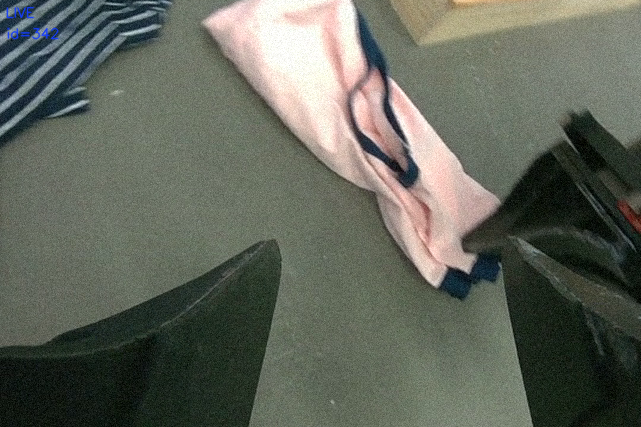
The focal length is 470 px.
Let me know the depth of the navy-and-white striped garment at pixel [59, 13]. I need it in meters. 0.213 m
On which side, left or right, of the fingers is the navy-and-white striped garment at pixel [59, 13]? left
